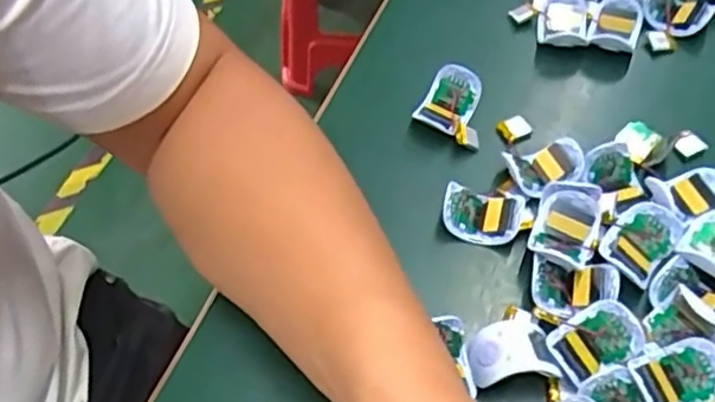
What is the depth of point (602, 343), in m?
0.34
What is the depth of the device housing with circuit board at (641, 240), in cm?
37.0
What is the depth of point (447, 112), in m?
0.42
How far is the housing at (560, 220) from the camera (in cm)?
37.5
